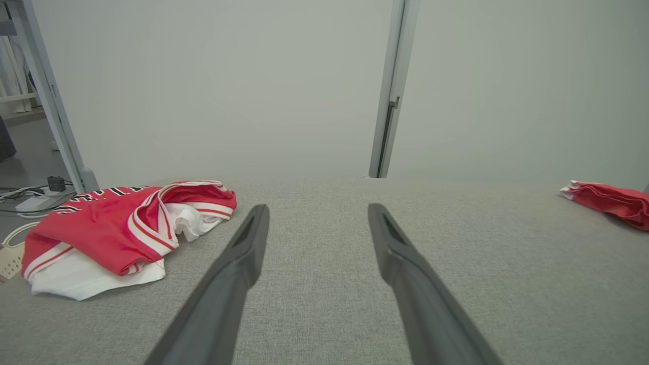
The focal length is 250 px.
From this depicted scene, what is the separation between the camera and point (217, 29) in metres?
0.64

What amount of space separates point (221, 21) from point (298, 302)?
731 mm

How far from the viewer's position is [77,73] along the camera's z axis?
2.173 ft

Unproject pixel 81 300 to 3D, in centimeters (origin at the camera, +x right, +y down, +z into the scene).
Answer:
(-23.2, 10.1, 22.3)

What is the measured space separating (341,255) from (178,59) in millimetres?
723

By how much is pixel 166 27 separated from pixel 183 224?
652mm

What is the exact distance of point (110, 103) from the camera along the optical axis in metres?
0.71

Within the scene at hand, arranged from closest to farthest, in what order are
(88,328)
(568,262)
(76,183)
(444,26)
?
1. (88,328)
2. (568,262)
3. (444,26)
4. (76,183)

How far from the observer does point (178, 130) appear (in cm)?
75.6

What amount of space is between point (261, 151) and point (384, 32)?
1.623 feet

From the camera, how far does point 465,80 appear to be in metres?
0.71

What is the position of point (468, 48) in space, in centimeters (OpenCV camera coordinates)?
(40.2, -41.1, 67.7)

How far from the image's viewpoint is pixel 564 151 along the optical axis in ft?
2.69

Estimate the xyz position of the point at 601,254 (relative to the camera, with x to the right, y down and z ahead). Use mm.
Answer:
(370, 80, 311)

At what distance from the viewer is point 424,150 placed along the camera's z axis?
80.9 cm

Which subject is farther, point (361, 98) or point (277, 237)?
point (361, 98)

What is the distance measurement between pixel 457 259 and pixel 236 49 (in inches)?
28.51

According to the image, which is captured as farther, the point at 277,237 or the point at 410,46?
the point at 410,46

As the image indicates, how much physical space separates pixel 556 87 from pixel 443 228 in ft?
2.51

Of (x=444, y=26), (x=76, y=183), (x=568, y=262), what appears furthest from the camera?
(x=76, y=183)

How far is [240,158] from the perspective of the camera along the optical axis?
0.81 metres

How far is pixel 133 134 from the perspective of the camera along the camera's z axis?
751mm

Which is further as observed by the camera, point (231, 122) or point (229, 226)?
point (231, 122)
